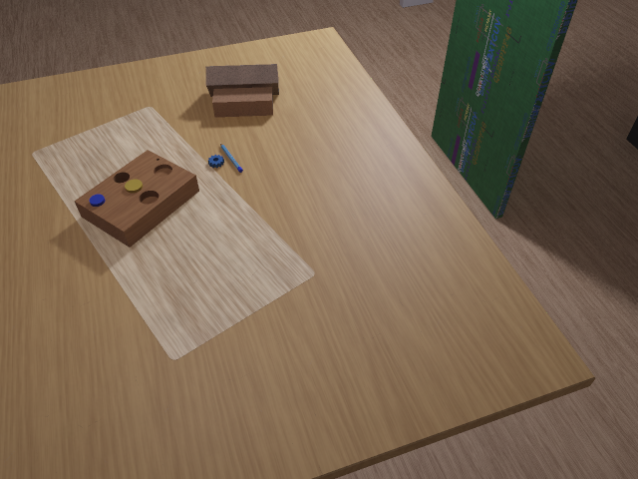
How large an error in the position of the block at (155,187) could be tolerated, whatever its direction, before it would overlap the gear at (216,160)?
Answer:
6.8 centimeters.
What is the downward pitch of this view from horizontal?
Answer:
48 degrees.
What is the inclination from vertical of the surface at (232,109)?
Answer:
0 degrees.
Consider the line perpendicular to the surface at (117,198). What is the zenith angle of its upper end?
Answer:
0 degrees.
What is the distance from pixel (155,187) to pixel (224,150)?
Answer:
19.6 centimeters.
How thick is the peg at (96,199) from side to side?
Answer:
2.7 centimeters.
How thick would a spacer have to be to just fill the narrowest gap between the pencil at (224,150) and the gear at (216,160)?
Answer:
1.1 centimeters.
